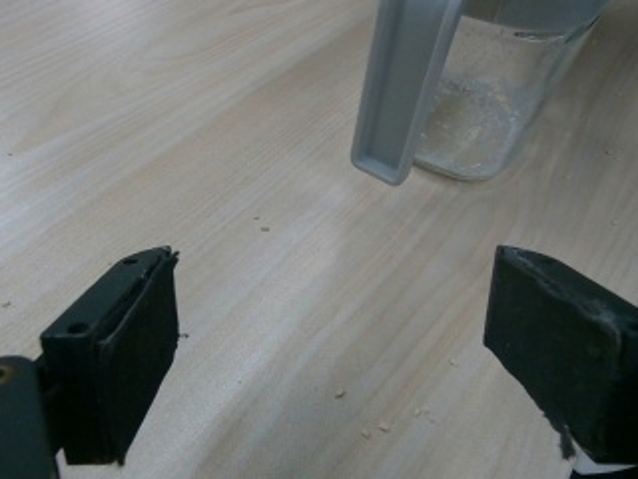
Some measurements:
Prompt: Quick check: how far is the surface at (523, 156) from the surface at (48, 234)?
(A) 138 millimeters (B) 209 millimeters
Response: (B)

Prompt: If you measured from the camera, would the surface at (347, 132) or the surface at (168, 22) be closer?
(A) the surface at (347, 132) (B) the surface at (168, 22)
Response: (A)

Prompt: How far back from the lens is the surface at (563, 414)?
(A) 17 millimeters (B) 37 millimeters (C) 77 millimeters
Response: (C)

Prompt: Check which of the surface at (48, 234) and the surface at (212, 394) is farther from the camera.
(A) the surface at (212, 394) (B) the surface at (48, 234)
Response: (B)

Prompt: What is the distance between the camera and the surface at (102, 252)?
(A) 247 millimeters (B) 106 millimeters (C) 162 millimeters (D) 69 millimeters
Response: (C)

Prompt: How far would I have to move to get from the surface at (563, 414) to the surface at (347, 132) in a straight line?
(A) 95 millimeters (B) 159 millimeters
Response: (B)

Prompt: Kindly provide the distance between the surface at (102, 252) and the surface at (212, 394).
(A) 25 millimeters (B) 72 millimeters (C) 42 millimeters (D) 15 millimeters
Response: (B)

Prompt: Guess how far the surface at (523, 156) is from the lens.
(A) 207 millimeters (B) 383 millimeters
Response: (A)

